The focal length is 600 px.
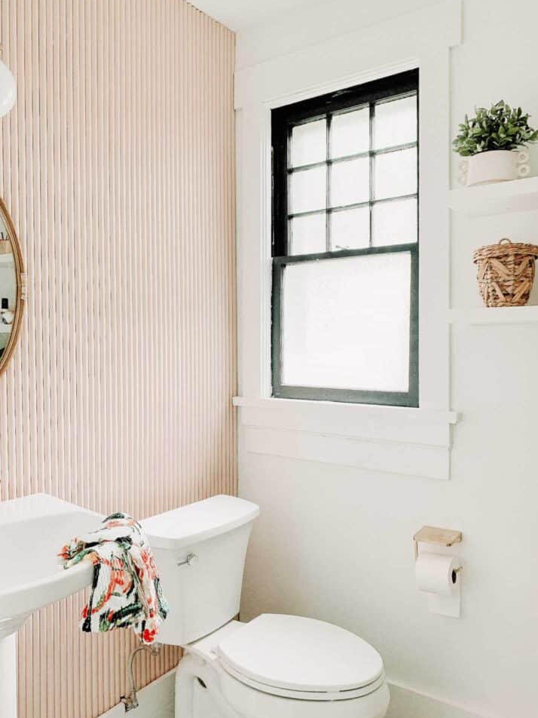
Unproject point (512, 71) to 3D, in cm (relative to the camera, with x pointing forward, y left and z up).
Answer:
(177, -72, 85)

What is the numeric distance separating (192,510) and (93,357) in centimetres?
61

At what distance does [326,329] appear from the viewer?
7.35 feet

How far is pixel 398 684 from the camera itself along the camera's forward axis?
197 cm

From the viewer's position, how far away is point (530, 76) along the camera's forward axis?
1741mm

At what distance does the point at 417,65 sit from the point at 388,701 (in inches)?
75.6

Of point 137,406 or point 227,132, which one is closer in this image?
point 137,406

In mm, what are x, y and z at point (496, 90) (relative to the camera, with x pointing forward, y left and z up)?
(1793, -681, 800)

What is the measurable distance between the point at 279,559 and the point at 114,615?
3.61 ft

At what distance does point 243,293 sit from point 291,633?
1.24 m

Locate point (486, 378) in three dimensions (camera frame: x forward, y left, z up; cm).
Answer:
(183, -66, -6)

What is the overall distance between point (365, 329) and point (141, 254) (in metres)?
0.82

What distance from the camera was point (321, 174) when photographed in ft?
7.40

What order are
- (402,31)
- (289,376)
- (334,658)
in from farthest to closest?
(289,376), (402,31), (334,658)

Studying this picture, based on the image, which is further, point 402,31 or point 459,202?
point 402,31

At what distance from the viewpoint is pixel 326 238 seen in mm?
2247

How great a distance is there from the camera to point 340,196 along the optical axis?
2.21 metres

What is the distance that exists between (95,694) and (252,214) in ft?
5.70

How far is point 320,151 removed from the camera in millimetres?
2252

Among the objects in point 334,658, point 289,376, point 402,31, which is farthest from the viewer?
point 289,376

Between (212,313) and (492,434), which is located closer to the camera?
(492,434)

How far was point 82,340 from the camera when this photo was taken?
1.82m

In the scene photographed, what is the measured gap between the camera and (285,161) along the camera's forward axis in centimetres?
235
